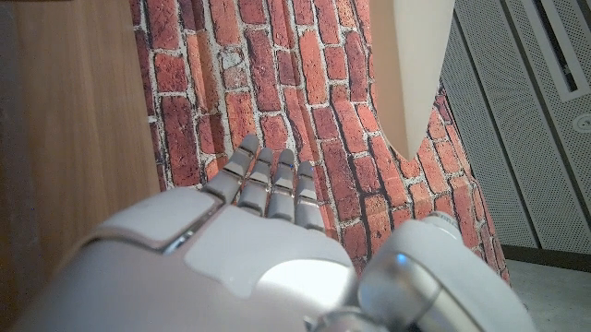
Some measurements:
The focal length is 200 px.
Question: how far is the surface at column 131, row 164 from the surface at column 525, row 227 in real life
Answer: It's about 169.3 cm.

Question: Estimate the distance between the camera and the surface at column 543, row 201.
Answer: Estimated at 101.5 cm.

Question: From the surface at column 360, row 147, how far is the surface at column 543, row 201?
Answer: Roughly 116.4 cm.

